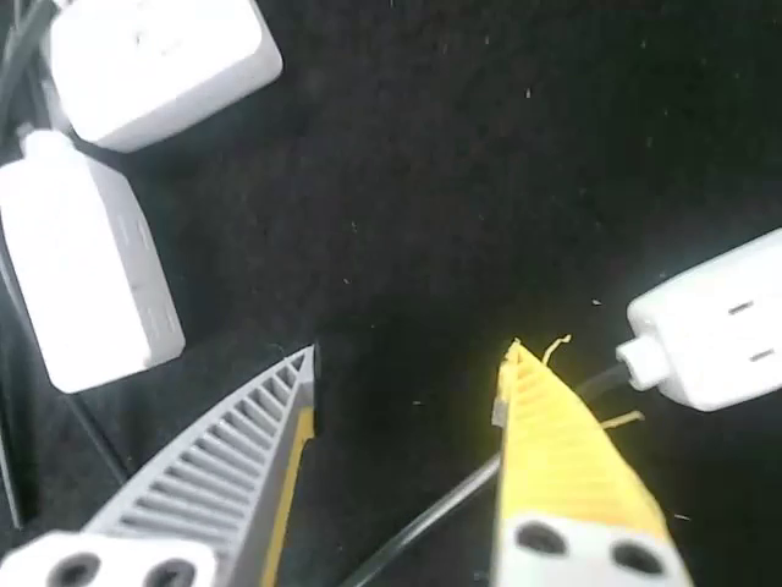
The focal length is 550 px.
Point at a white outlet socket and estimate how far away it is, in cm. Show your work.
Pixel: (721, 335)
Edge pixels: (688, 270), (748, 400)
Span in pixels = √((748 - 688)² + (400 - 270)²) = 143 px
Physical span ≈ 3.3 cm
Depth = focal length × physical span / span in pixels = 550 × 3.3 / 143 = 12.7 cm
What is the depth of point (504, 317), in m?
0.15
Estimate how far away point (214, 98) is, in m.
0.13
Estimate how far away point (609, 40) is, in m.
0.15
